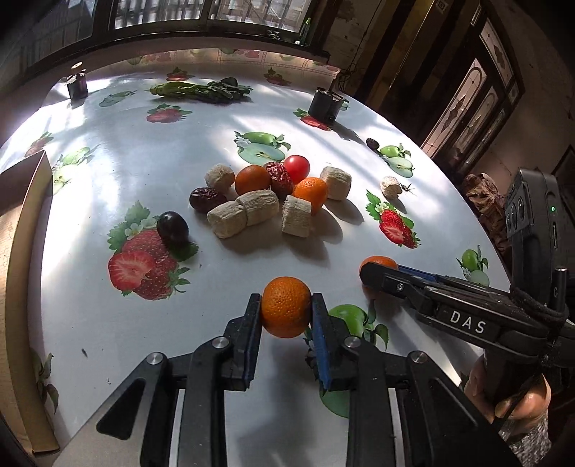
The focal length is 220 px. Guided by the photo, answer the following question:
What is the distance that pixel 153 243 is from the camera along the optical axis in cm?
15.2

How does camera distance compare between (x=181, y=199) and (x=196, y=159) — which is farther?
(x=196, y=159)

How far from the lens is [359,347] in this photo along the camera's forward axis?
0.242ft

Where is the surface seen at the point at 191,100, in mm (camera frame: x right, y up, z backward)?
(-174, 259, -314)

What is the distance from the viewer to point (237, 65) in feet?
1.477

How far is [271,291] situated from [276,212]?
3.43 inches

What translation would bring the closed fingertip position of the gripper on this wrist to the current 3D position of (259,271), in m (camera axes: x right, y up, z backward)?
(-0.020, 0.013, -0.036)

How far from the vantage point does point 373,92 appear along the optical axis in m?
1.071

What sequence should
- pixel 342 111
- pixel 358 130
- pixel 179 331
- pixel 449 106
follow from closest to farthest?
pixel 179 331
pixel 358 130
pixel 342 111
pixel 449 106

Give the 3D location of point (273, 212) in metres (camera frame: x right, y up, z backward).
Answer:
(-0.011, 0.025, -0.183)

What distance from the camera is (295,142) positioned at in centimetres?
29.9

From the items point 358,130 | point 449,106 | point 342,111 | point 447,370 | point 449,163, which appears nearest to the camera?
point 447,370

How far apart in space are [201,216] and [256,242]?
5.3 cm

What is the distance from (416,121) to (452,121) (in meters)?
1.397

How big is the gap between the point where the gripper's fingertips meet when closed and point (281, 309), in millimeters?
22

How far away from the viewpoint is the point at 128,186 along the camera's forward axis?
173 mm

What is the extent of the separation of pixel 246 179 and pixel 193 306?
113mm

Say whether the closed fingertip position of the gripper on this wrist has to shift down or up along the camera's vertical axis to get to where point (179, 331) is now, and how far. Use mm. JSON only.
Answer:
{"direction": "down", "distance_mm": 23}

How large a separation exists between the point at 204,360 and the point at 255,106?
16.12 inches

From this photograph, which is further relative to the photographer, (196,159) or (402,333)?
(196,159)

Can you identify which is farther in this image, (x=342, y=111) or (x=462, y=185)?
(x=462, y=185)

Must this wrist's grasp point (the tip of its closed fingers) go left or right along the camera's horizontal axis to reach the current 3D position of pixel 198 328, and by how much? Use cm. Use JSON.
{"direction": "left", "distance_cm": 5.7}

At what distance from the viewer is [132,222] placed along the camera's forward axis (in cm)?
15.4

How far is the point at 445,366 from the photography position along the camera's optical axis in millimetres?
156

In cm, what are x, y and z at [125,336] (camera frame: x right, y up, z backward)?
(-10.6, -6.2, -10.7)

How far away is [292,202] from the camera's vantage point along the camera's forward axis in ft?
0.575

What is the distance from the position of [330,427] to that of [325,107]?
0.462 meters
